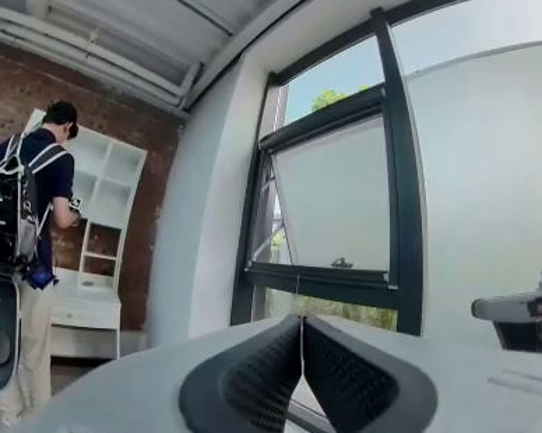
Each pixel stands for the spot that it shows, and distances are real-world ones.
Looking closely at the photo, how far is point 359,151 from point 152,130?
203.3 centimetres

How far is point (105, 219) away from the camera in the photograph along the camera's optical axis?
58.47 inches

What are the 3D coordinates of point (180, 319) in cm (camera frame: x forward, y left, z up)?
(108.8, 51.4, -57.1)

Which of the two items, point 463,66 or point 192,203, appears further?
point 192,203

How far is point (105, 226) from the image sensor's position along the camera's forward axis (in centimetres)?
160.6

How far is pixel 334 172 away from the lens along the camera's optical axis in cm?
106.5

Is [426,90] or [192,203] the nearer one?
[426,90]

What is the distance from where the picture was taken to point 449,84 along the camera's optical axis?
626 mm

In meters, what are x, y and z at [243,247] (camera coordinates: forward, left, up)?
(1.234, 0.162, -0.185)

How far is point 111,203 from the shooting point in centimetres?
152.5

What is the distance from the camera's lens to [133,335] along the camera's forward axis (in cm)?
167.2

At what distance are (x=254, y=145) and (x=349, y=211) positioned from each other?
31.15 inches

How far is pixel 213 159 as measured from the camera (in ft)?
3.979

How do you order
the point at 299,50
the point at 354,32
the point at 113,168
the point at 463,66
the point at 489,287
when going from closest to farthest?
the point at 489,287
the point at 463,66
the point at 354,32
the point at 299,50
the point at 113,168

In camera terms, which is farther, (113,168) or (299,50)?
(113,168)

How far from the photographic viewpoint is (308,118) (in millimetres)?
1096

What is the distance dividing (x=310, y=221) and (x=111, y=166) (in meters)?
1.641

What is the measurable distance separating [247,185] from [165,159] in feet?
4.149

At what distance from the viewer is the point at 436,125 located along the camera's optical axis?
2.164 feet

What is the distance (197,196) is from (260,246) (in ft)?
1.599

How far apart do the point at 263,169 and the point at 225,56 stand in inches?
45.00

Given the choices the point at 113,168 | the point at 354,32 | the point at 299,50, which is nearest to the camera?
the point at 354,32

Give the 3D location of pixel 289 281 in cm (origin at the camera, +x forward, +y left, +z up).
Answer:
(94.5, -8.3, -30.2)
